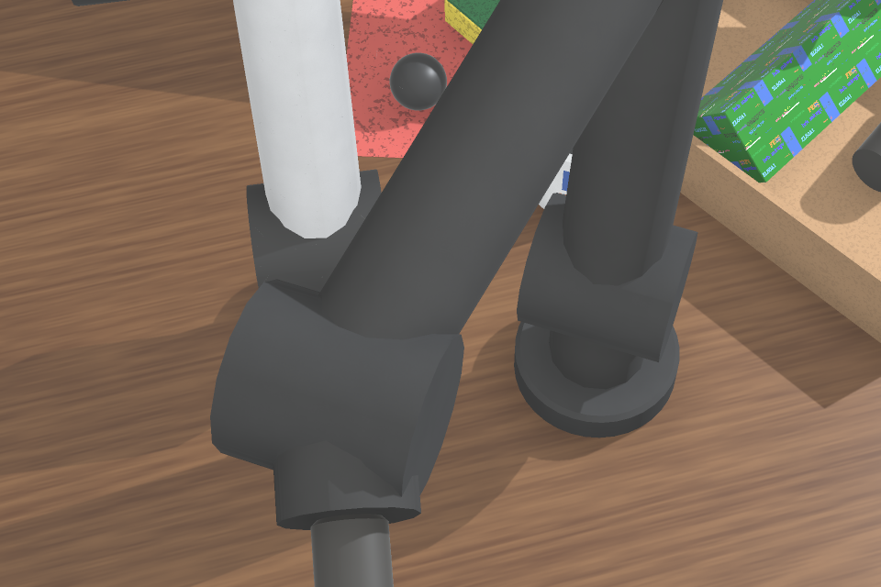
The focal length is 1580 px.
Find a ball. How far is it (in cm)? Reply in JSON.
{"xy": [418, 81], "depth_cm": 141.7}
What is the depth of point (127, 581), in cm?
122.3
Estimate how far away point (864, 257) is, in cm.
136.4
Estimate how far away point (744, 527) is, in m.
1.238
